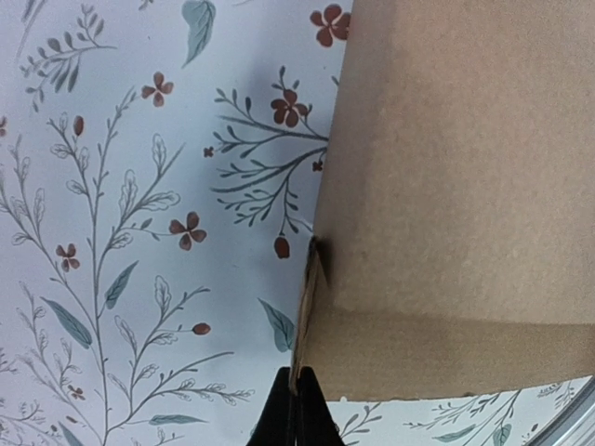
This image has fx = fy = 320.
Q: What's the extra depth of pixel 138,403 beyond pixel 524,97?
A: approx. 5.0 cm
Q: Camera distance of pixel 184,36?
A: approx. 10.0 cm
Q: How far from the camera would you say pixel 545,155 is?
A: approx. 8.7 cm
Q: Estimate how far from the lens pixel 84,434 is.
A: approx. 14.1 cm
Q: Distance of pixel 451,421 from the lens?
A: approx. 13.7 cm
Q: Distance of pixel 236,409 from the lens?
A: approx. 13.2 cm
